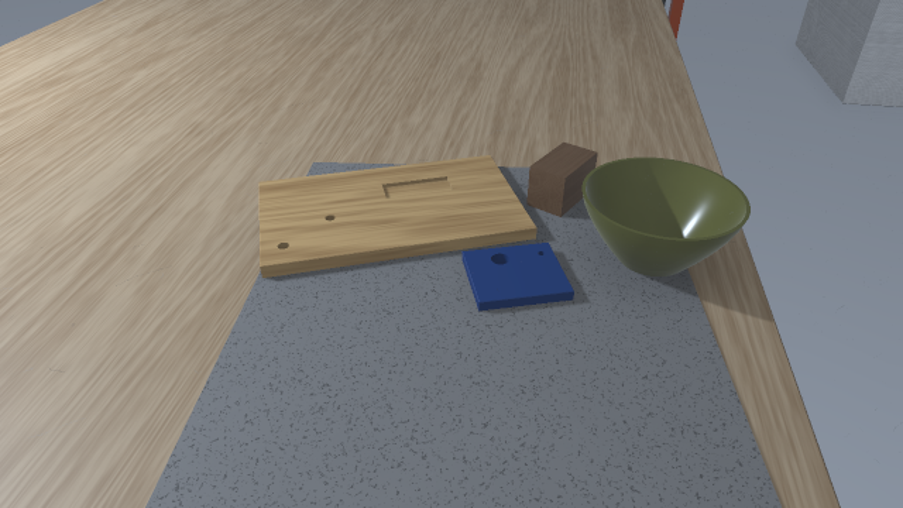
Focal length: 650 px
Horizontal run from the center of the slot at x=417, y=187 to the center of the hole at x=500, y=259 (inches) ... 5
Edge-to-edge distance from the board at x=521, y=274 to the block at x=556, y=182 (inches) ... 2
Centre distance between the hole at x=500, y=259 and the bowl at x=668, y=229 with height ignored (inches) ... 5
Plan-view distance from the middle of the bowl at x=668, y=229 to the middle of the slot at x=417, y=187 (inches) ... 8
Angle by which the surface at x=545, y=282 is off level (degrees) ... 0
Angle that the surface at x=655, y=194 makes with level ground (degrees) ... 59
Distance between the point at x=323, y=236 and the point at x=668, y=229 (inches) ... 11
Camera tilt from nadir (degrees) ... 54
